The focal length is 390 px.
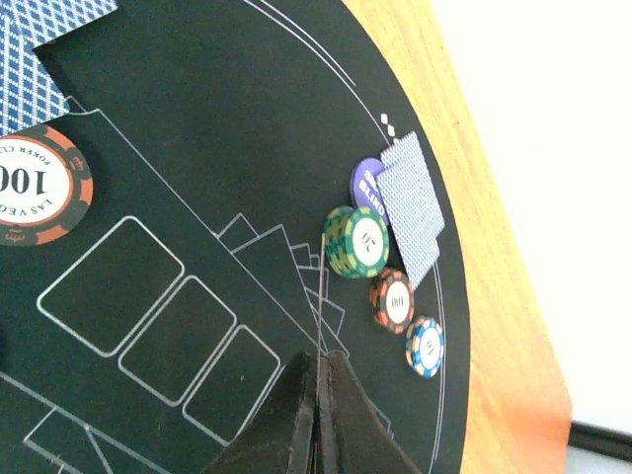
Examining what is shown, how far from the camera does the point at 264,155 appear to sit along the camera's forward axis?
0.20m

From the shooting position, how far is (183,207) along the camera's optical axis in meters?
0.17

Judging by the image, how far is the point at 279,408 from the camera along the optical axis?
0.219 ft

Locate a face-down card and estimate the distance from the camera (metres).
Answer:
[413,202], 0.295 metres

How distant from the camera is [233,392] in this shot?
7.03 inches

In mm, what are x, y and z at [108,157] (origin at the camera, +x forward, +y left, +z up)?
(148, 80, 30)

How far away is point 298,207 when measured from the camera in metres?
0.22

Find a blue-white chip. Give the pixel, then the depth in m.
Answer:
(426, 346), 0.281 m

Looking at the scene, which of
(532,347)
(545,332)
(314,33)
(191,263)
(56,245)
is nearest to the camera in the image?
(56,245)

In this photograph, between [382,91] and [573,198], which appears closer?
[382,91]

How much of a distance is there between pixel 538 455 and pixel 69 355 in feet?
1.73

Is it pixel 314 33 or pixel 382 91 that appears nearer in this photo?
pixel 314 33

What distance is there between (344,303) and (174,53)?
160mm

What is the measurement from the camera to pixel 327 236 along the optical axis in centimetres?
22.5

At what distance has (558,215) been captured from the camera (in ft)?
1.35

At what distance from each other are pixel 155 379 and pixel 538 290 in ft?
1.59

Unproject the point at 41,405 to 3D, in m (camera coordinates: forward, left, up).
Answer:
(0.127, 0.091, -0.056)

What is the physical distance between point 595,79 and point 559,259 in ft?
0.68

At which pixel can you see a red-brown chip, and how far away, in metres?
(393, 300), 0.256 metres

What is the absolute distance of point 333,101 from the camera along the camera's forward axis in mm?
244
